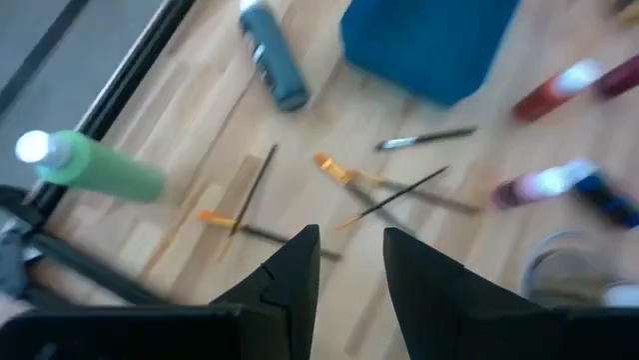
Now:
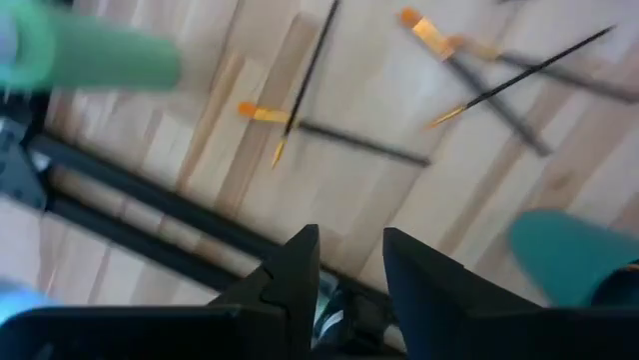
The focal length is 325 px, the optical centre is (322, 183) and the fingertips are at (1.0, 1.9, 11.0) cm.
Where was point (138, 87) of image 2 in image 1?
[130, 196]
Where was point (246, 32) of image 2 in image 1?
[211, 167]
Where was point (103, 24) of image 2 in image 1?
[118, 154]
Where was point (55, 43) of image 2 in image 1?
[89, 159]
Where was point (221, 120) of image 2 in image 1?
[184, 226]
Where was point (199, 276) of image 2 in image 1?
out of view
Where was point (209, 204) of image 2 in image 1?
[163, 294]
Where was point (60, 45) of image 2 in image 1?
[91, 161]
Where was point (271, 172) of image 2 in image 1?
[217, 265]
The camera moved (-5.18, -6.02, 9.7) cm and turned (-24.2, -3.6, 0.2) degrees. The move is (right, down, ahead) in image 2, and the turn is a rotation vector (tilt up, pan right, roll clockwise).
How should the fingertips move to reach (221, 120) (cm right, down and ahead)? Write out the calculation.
Match in image 1: (184, 226)
Lens distortion: small
Without the rotation = (184, 226) rotated by (24.2, 3.6, -0.2) degrees = (203, 87)
Disparity in y = 87 − 120 = -33 px
Pixels from centre = 87 − 183 = -96 px
Depth = (focal length × move down − pixels from centre × move ahead) ÷ disparity = (325 × (-6.02) − (-96) × 9.7) ÷ (-33) = (-1956.5 − (-931.2)) ÷ (-33) = -1025.3 ÷ (-33) = 31.1 cm
Right of the camera = (x − centre x) × depth ÷ focal length = (221 − 322) × 31.1 ÷ 325 = -9.7 cm
Down from the camera = (y − centre y) × depth ÷ focal length = (120 − 183) × 31.1 ÷ 325 = -6.0 cm
From the fingertips = (right, down, depth) − fingertips = (-9.7, -6.0, 31.1) − (1.0, 1.9, 11.0) = (-10.7, -7.9, 20.1) cm
If I closed now, would that point be between the fingertips? no
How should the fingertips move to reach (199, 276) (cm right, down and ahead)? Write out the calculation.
Match in image 1: out of view, so can't triangulate
Depth ≈ 31.7 cm
Right of the camera = (x − centre x) × depth ÷ focal length = (199 − 322) × 31.7 ÷ 325 = -12.0 cm
Down from the camera = (y − centre y) × depth ÷ focal length = (276 − 183) × 31.7 ÷ 325 = 9.1 cm
From the fingertips = (right, down, depth) − fingertips = (-12.0, 9.1, 31.7) − (1.0, 1.9, 11.0) = (-13.0, 7.2, 20.7) cm
If I closed now, would that point be between the fingertips? no
